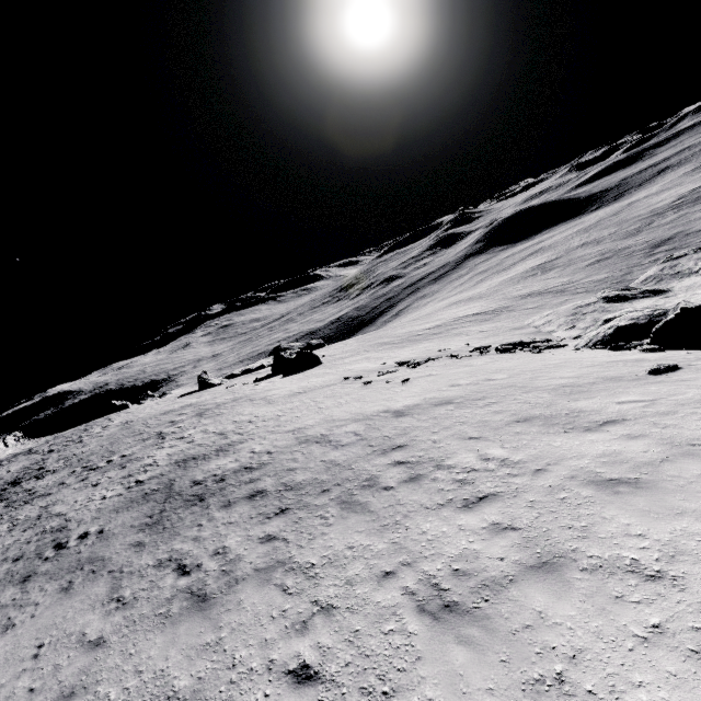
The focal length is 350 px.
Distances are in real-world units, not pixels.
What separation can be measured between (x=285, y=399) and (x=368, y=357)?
15.0 metres

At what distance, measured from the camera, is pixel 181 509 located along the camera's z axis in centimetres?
1295

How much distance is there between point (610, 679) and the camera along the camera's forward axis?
3924 millimetres

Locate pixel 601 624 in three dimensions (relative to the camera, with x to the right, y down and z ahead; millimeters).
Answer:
(3236, 3532, 4512)

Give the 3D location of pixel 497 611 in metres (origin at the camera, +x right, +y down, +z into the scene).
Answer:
(2.18, 3.86, 5.18)

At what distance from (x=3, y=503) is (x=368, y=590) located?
32.1m

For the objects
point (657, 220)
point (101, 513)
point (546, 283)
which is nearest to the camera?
point (101, 513)

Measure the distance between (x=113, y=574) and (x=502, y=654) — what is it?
11.1m

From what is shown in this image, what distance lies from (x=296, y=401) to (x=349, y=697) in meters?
18.3

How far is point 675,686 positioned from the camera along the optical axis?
11.9ft

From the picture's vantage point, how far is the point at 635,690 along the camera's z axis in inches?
147

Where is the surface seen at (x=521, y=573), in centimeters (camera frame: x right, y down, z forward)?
(275, 358, 563)

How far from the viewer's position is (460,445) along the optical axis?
10.5 meters

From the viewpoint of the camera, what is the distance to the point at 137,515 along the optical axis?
13.9 m

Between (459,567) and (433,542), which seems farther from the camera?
(433,542)

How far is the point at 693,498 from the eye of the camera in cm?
585

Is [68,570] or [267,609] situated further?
[68,570]

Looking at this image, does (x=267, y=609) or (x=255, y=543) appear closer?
(x=267, y=609)

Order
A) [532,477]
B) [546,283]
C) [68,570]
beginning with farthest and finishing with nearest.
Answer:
[546,283], [68,570], [532,477]

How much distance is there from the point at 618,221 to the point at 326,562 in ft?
313

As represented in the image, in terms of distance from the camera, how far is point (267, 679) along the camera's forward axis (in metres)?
5.55

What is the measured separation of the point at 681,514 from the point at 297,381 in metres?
27.9

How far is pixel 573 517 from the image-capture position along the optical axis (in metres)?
6.33
